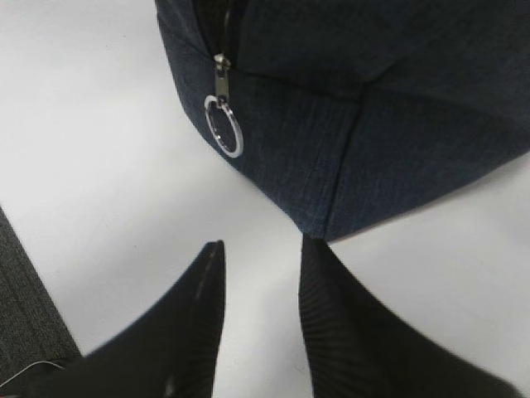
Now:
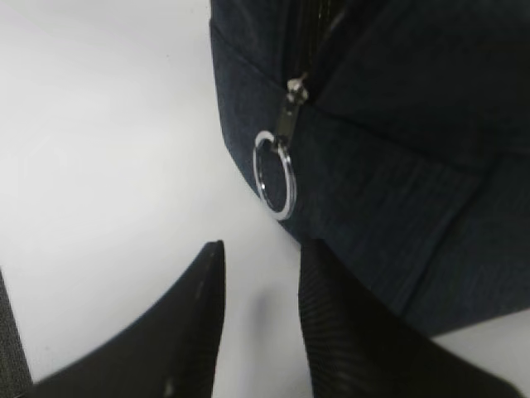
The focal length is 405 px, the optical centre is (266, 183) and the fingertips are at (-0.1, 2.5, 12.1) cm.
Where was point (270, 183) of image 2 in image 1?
[223, 133]
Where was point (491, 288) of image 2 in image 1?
[389, 188]
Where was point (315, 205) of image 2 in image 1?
[256, 140]
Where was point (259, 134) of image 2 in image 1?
[206, 99]
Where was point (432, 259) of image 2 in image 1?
[340, 169]
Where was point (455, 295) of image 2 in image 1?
[364, 196]
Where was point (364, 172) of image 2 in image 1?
[281, 110]
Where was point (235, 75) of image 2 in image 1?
[179, 54]
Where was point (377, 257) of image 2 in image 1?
[302, 172]
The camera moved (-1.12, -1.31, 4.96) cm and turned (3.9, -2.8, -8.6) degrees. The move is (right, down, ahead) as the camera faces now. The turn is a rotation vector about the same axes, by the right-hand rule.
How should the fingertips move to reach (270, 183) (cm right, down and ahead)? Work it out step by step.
In image 1: (223, 133)
Lens distortion: small
Corrected for the turn = (223, 133) rotated by (-3.9, 2.8, 8.6) degrees = (249, 157)
Shift in y = 157 - 183 = -26 px
Pixels from centre = 157 - 183 = -26 px
Depth = (focal length * move down - pixels from centre * move ahead) / shift = (405 * (-1.31) - (-26) * 4.96) / (-26) = (-530.55 - (-128.96)) / (-26) = -401.59 / (-26) = 15.4 cm
Right of the camera = (x - centre x) * depth / focal length = (270 - 266) * 15.4 / 405 = 0.2 cm
Down from the camera = (y - centre y) * depth / focal length = (183 - 183) * 15.4 / 405 = 0.0 cm
Offset = (right, down, depth) - fingertips = (0.2, 0.0, 15.4) - (-0.1, 2.5, 12.1) = (0.3, -2.5, 3.3) cm
Between the fingers? no
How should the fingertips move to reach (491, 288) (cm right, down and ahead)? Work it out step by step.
In image 1: (389, 188)
Lens distortion: small
Corrected for the turn = (389, 188) rotated by (-3.9, 2.8, 8.6) degrees = (407, 236)
Shift in x = 407 - 491 = -84 px
Pixels from centre = 407 - 266 = 141 px
Depth = (focal length * move right - pixels from centre * move ahead) / shift = (405 * (-1.12) - 141 * 4.96) / (-84) = (-453.6 - 699.36) / (-84) = -1152.96 / (-84) = 13.7 cm
Right of the camera = (x - centre x) * depth / focal length = (491 - 266) * 13.7 / 405 = 7.6 cm
Down from the camera = (y - centre y) * depth / focal length = (288 - 183) * 13.7 / 405 = 3.6 cm
Offset = (right, down, depth) - fingertips = (7.6, 3.6, 13.7) - (-0.1, 2.5, 12.1) = (7.7, 1.1, 1.6) cm
Between the fingers? no
